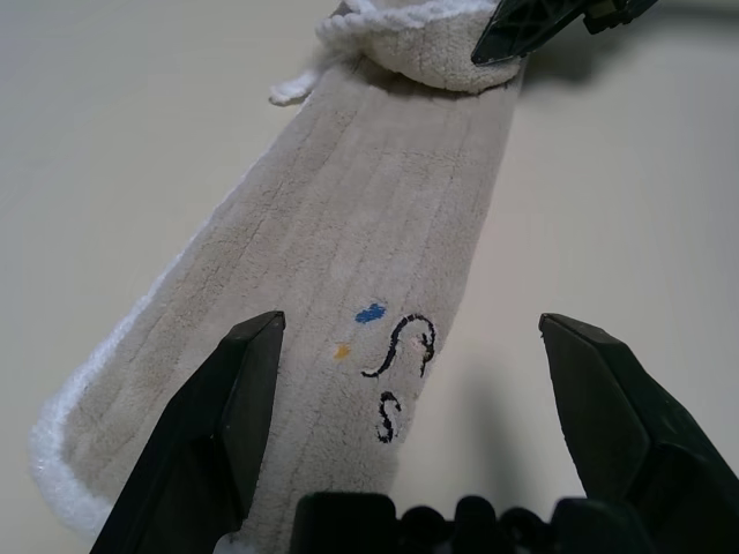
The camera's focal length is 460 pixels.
What depth would a depth sensor at the camera report for pixel [467, 49]? (in centimeters) 23.0cm
what depth is pixel [173, 426] at
(in centimeters) 7.5cm
Next: pixel [143, 349] or pixel [214, 196], which is closer to the camera? pixel [143, 349]
what depth is pixel [334, 304] at
(in centimeters) 17.2cm
I'd like the distance from the camera to pixel [31, 436]. (in centimeters) 14.9cm
